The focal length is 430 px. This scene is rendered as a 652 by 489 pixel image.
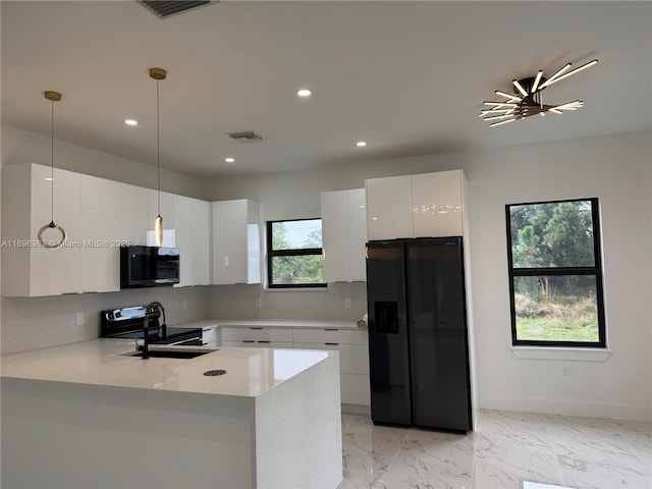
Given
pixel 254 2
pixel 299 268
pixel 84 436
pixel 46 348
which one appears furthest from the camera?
pixel 299 268

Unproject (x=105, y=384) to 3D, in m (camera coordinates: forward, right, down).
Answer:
(2.26, -1.15, 0.73)

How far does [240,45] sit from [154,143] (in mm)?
2114

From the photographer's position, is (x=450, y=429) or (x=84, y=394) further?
(x=450, y=429)

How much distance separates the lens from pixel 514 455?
3.51m

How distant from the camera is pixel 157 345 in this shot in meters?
3.50

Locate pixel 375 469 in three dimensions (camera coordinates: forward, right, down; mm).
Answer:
(3322, 378, 1719)

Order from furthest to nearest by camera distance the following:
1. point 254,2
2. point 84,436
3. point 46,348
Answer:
point 46,348, point 84,436, point 254,2

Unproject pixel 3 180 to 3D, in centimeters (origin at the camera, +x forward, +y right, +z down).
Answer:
(338, -251, -50)

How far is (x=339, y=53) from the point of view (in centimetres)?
248

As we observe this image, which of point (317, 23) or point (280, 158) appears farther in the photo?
point (280, 158)

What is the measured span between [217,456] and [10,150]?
3014mm

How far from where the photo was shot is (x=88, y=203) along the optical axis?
12.2ft

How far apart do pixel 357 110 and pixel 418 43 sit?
41.2 inches

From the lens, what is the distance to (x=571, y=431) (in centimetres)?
397

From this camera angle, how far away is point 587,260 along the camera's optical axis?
4.48 metres

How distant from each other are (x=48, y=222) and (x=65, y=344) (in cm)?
112

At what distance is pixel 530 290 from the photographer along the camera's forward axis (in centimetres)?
465

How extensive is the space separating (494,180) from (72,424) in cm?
431

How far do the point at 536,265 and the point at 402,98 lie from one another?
259cm

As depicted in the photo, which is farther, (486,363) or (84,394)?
(486,363)

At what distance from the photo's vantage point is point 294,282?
5.50 meters

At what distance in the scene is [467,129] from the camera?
4.02 meters
